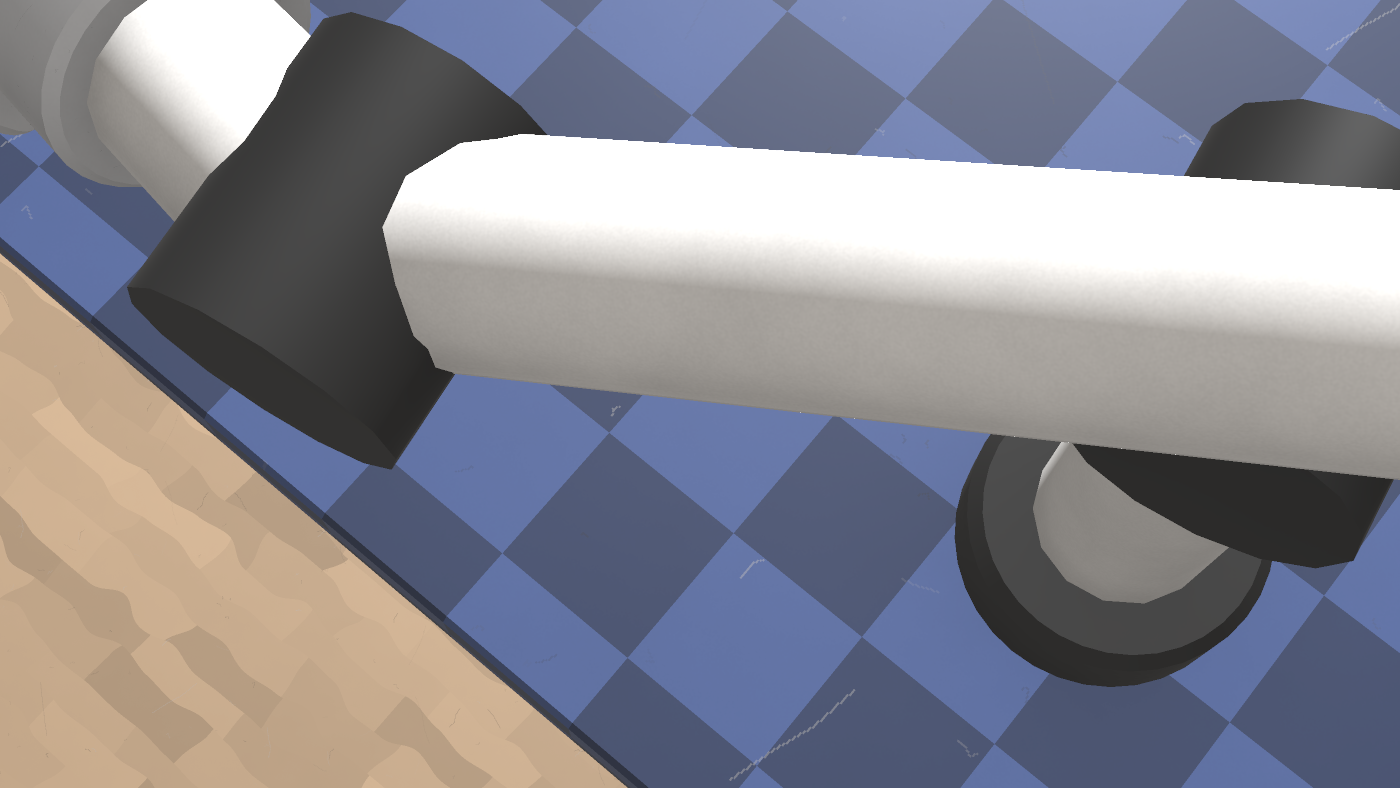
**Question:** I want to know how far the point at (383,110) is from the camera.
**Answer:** 41.0 cm

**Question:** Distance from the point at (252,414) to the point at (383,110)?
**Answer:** 22.8 cm

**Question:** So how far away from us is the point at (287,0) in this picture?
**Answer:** 47.5 cm

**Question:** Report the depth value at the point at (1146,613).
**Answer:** 56.3 cm

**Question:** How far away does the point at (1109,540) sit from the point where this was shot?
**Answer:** 51.6 cm

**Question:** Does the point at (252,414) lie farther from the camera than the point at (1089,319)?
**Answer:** yes

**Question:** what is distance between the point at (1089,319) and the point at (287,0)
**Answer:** 22.4 cm

